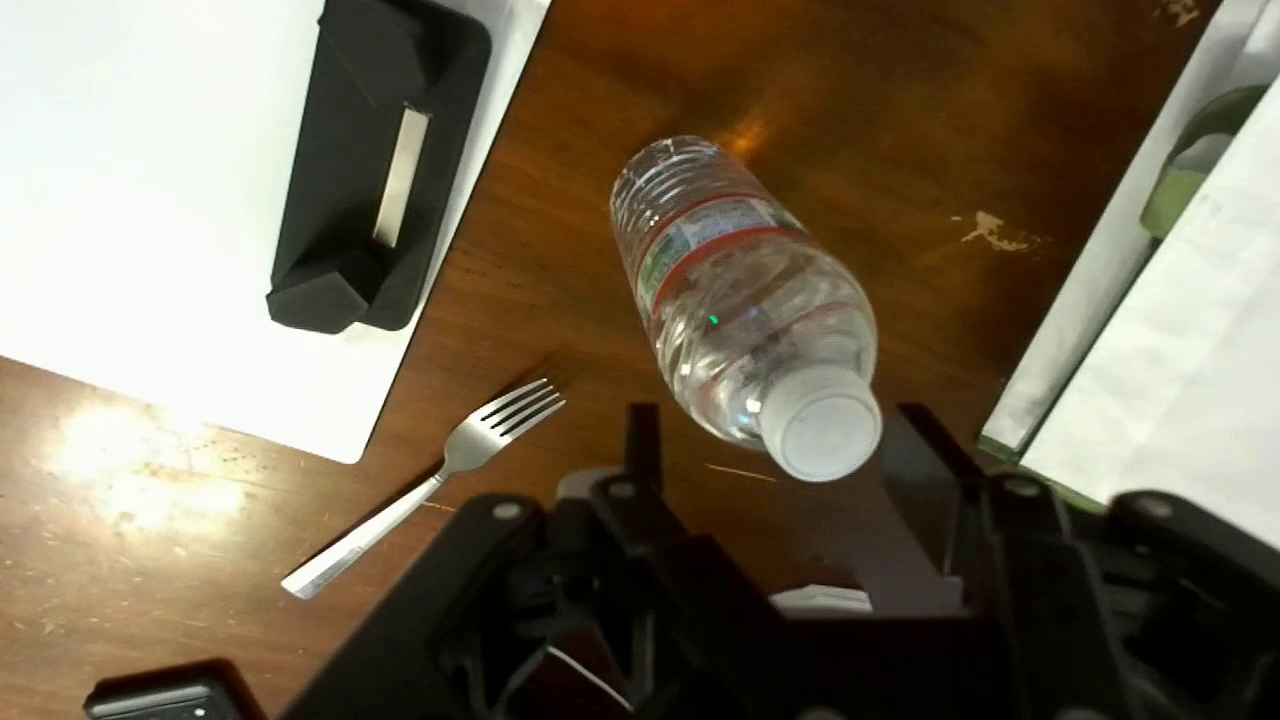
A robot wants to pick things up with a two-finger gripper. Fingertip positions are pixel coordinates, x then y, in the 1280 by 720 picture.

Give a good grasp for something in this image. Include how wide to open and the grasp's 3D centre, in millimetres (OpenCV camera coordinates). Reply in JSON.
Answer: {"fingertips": [[322, 189], [363, 350]], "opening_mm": 73, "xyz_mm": [-127, -38, 310]}

